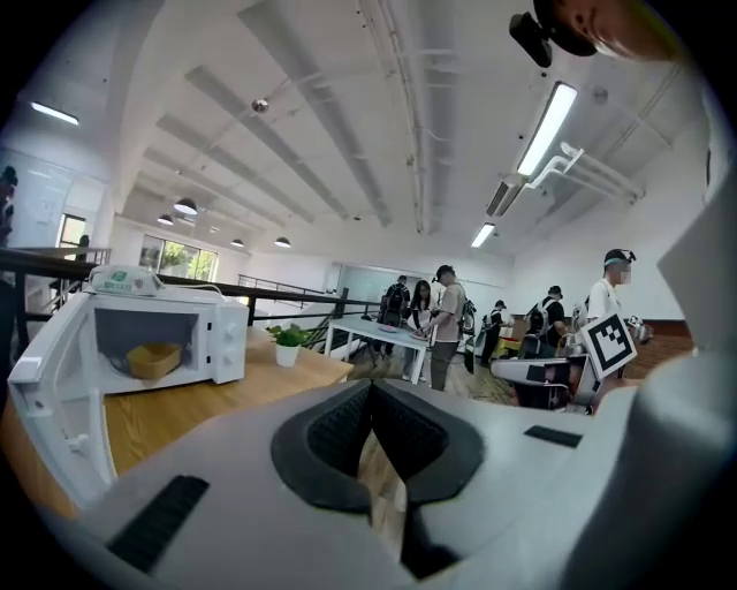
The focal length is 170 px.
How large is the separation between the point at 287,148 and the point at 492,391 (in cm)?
579.2

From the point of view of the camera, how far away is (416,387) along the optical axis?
0.304 ft

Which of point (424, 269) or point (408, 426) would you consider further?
point (424, 269)

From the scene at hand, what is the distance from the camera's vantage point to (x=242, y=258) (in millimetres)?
4871

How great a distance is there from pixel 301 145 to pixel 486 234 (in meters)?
4.10

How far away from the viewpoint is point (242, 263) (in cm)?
485.7

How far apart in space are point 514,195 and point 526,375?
276.3cm

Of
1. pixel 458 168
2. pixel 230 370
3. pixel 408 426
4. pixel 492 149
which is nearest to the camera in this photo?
pixel 408 426

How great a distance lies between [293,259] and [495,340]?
245.25 inches

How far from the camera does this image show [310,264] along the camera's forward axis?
5.43 metres

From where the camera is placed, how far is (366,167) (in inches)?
120.58

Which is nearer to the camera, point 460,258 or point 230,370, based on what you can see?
point 230,370

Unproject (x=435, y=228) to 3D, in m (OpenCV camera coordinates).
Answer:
(1.900, -1.932, 4.734)

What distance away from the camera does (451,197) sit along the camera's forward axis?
10.523 feet

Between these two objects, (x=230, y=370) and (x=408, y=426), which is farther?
(x=230, y=370)

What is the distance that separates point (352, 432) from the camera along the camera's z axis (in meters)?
0.08

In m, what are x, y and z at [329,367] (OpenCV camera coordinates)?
(-0.190, 0.339, 0.778)

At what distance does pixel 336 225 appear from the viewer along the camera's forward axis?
5.56m

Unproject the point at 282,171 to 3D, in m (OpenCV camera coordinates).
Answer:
(-2.051, -2.907, 3.343)

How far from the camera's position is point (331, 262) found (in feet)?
18.06

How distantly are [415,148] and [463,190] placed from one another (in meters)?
1.40

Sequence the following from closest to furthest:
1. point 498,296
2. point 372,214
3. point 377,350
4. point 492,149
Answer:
point 492,149
point 377,350
point 498,296
point 372,214

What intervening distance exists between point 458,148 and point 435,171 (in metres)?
0.66
